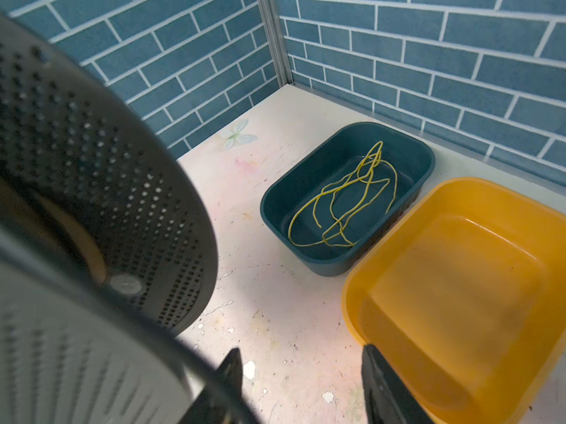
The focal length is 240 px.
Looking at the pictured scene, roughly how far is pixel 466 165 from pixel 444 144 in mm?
73

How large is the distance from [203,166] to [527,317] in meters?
0.591

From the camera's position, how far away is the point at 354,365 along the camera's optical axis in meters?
0.262

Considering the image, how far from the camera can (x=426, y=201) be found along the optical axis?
0.285 meters

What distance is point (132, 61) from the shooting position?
20.71 inches

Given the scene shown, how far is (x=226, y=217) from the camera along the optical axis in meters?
0.454

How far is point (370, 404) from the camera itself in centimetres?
7.8

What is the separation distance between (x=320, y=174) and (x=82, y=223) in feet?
1.150

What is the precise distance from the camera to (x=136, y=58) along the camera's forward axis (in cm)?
52.7

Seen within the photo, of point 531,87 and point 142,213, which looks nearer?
point 142,213

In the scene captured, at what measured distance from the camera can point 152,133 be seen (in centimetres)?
9.6

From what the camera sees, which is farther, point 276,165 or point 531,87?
point 276,165

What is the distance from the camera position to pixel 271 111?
2.079 ft

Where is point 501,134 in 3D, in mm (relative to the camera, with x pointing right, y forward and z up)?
(349, 363, 117)

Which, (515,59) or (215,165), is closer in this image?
(515,59)

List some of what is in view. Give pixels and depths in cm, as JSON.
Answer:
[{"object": "dark teal bin", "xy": [428, 157], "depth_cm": 32.9}, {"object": "yellow bin", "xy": [351, 305], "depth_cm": 25.8}]

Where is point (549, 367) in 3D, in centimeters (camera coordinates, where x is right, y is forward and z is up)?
(21.1, 16.9, -11.5)

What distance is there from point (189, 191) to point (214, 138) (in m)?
0.559
